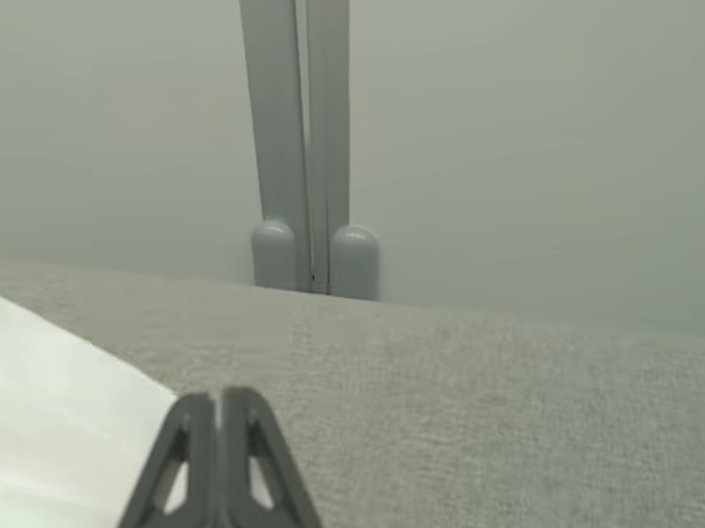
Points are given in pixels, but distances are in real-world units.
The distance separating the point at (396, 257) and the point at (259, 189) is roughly 124 millimeters.
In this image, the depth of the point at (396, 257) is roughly 633 millimeters.
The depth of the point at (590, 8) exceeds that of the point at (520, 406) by 232 millimeters.
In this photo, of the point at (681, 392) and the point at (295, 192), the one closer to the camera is the point at (681, 392).
